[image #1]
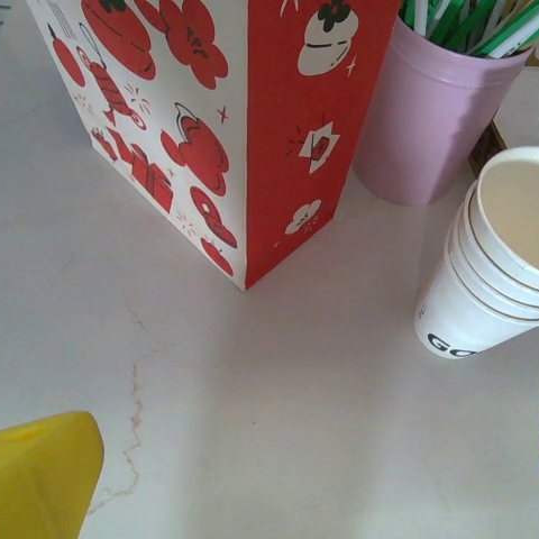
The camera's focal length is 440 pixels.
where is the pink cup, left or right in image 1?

Right

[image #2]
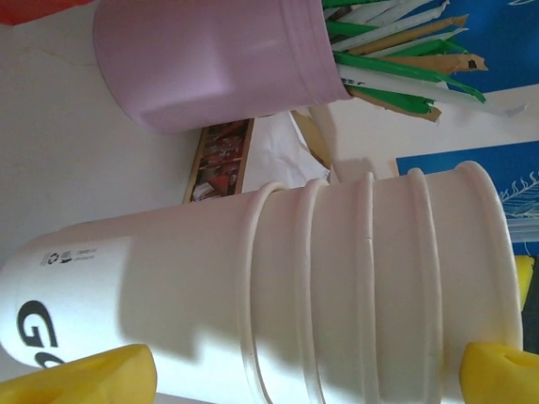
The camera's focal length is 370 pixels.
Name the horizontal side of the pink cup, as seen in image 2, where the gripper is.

Right

